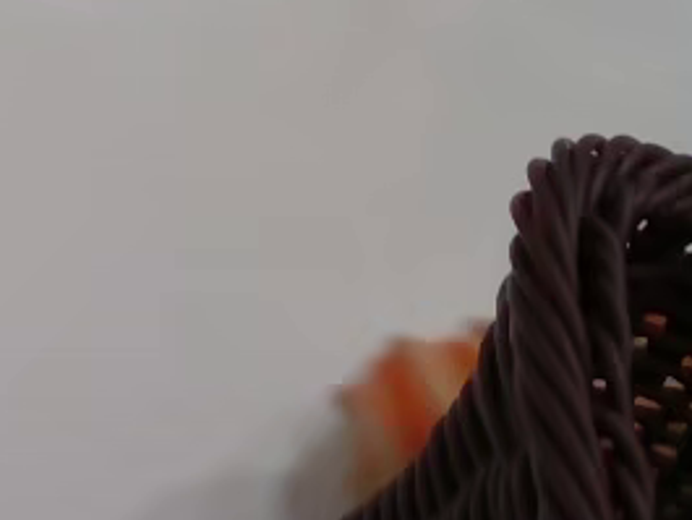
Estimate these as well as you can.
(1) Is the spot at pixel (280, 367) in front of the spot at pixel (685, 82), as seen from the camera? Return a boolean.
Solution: True
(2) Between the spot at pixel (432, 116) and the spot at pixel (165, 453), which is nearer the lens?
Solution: The spot at pixel (165, 453)
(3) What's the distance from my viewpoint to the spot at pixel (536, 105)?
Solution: 23.1 inches
